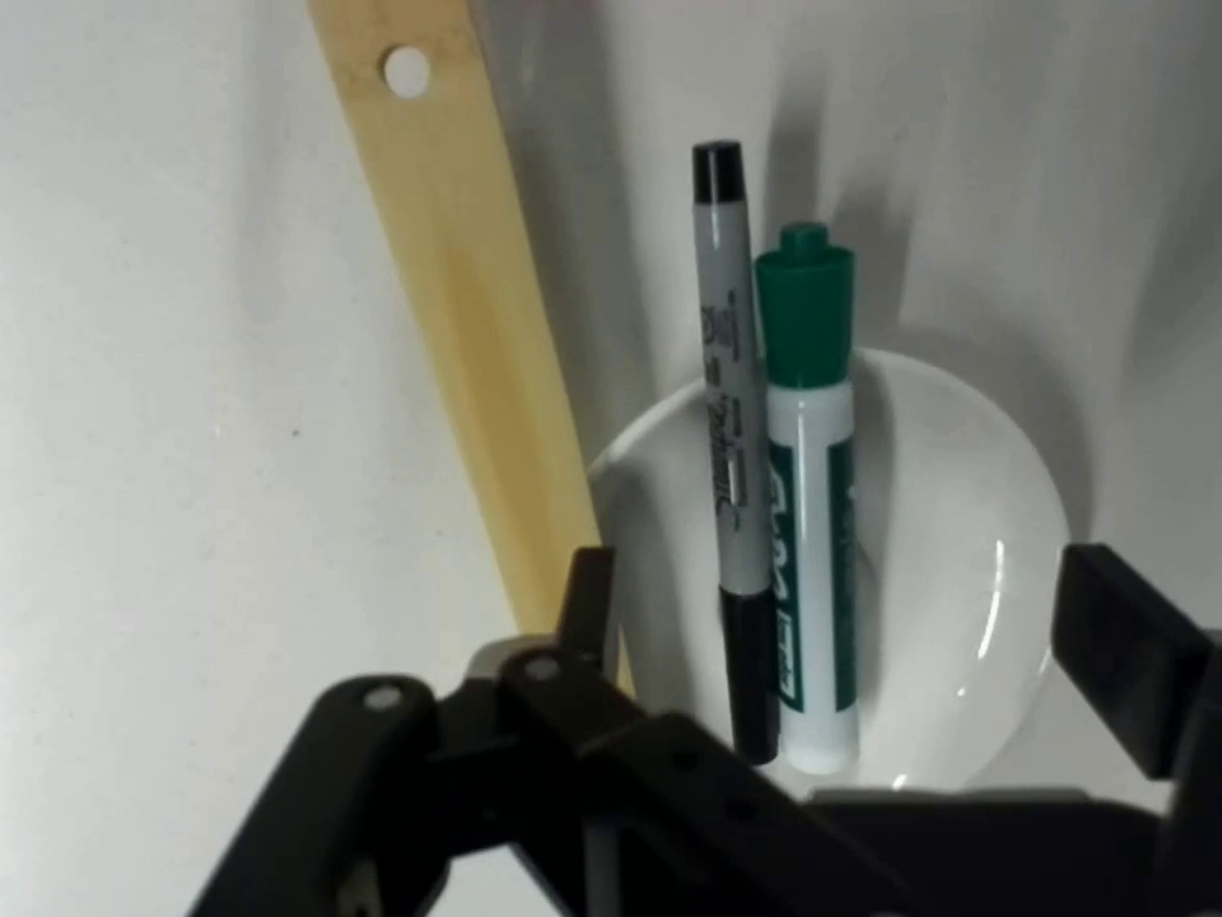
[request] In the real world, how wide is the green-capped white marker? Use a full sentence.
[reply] The green-capped white marker has a width of 1.7 cm.
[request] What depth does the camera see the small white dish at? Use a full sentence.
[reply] Relative to the camera, the small white dish sits at a depth of 21.9 cm.
